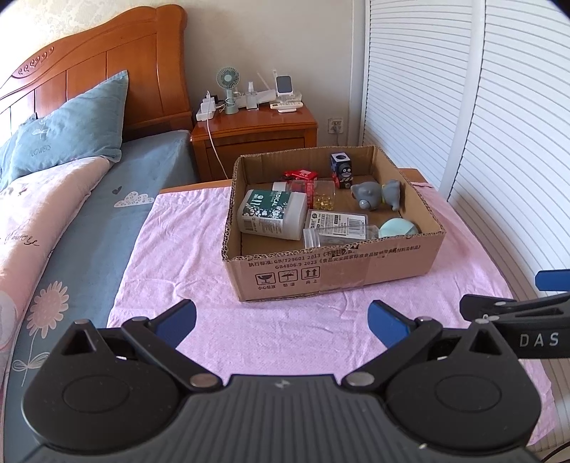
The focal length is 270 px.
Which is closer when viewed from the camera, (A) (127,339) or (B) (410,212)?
(A) (127,339)

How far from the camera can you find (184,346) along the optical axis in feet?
0.878

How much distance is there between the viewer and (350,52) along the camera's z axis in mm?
1028

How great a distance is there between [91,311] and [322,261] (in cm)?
42.6

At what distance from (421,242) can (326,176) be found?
248 millimetres

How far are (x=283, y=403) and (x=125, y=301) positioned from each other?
0.339m

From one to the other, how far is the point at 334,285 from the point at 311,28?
1216 millimetres

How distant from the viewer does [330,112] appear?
1.253 m

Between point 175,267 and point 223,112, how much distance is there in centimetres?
90.1

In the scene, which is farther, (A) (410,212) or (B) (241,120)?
(B) (241,120)

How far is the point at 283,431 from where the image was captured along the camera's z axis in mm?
43

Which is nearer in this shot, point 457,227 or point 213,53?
point 457,227

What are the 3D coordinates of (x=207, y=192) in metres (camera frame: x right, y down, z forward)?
(-0.138, -0.086, 0.477)

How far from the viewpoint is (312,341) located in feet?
0.877

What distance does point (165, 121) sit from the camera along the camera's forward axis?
0.965 m

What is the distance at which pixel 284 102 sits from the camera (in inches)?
39.60

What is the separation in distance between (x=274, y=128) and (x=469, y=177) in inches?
25.96

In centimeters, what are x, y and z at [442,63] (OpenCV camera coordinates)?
(46.6, -50.8, 53.7)

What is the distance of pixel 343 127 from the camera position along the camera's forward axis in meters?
1.312

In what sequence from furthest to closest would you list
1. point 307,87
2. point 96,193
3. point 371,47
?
point 307,87 → point 371,47 → point 96,193

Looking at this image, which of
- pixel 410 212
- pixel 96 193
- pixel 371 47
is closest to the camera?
pixel 410 212

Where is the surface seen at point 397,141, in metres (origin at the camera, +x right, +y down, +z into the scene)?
(0.468, -0.396, 0.953)

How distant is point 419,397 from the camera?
4.8 cm
